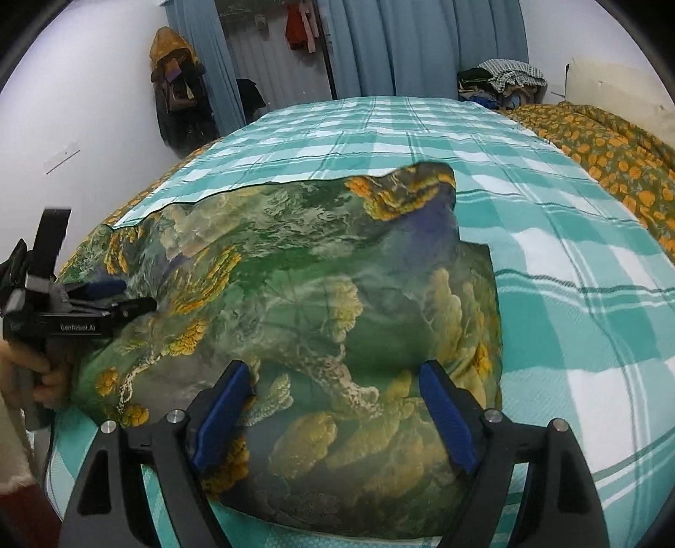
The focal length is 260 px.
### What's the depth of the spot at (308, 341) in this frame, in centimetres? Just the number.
11.4

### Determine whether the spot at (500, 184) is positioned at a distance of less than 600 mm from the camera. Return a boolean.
True

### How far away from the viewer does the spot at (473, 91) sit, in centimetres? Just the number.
138.1

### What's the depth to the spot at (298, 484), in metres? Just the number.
0.076

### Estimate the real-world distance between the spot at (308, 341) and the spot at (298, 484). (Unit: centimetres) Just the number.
6.2

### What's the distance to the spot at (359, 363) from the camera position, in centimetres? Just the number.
10.7

